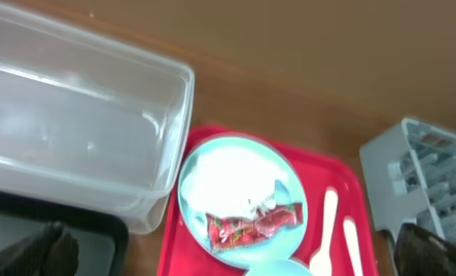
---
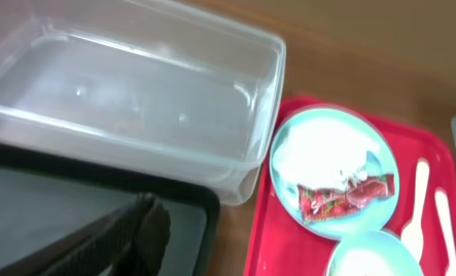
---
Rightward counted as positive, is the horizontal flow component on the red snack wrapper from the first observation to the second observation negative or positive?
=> positive
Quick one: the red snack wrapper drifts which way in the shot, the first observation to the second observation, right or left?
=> right
